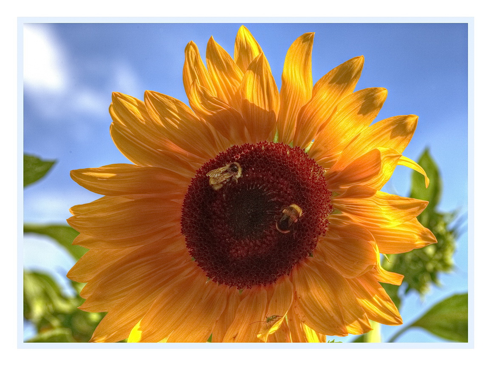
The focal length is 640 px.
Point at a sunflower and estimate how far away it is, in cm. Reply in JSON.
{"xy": [247, 205], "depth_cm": 34.1}
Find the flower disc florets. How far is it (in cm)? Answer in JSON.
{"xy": [255, 213], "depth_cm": 34.1}
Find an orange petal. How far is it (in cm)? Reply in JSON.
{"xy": [130, 180], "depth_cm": 34.8}
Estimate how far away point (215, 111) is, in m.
0.335
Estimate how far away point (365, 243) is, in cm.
32.1
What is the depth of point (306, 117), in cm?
33.4
